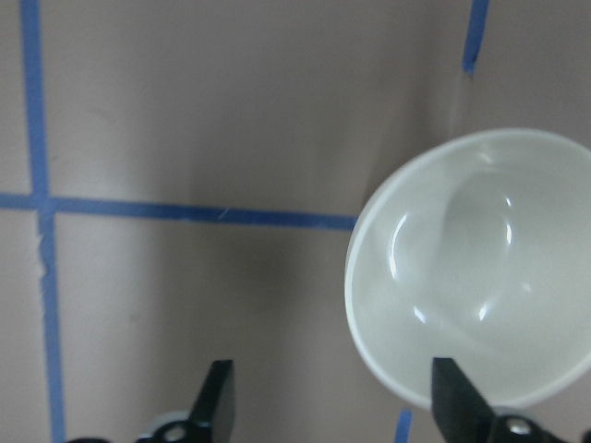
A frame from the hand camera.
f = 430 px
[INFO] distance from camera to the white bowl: 27.6 cm
